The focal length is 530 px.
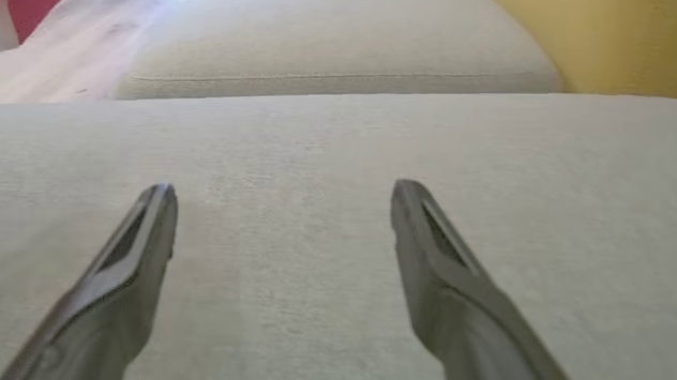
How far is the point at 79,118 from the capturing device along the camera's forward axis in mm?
406

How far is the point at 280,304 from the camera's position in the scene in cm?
23.7

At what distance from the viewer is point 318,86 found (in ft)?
2.00

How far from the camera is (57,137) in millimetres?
367

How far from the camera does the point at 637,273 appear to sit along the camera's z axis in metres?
0.27

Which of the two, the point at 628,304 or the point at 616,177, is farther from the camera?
the point at 616,177

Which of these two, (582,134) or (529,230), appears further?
(582,134)

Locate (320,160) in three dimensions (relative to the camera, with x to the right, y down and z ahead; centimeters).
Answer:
(-1.2, -2.0, 34.0)

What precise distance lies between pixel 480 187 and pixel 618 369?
0.412 ft

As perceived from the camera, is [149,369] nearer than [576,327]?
Yes

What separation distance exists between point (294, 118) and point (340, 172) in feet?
0.32

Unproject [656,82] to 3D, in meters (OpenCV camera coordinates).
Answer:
(0.332, -0.113, 0.584)

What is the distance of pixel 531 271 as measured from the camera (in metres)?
0.26

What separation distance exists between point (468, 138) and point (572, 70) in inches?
14.70

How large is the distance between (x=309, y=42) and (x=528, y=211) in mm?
418

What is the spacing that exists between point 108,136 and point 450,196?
24.4cm

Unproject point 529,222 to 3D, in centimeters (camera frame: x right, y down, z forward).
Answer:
(10.0, 1.6, 29.4)

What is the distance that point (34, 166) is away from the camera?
1.072 feet

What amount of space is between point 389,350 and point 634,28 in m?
0.51

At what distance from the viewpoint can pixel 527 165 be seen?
347 mm

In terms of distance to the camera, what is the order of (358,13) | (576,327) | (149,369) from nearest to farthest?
(149,369)
(576,327)
(358,13)

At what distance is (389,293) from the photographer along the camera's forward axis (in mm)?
245

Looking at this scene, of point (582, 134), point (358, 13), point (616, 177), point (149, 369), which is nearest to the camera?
point (149, 369)
